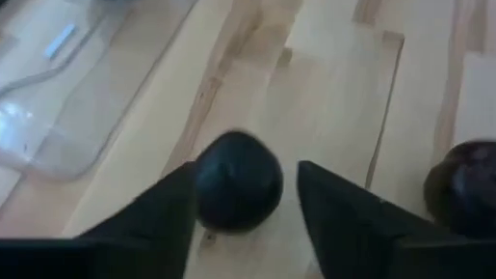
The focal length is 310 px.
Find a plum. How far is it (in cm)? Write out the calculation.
Position in the image: (238, 194)
Endpoints: (236, 130), (241, 231)
Span in pixels = sqrt((241 - 236)^2 + (231 - 130)^2) = 101 px
Physical span ≈ 5.3 cm
Distance from the camera = focal length * physical span / span in pixels = 310 * 5.3 / 101 = 16.3 cm
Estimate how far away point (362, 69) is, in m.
0.239
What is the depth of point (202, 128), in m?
0.228
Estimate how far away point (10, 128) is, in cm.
24.1
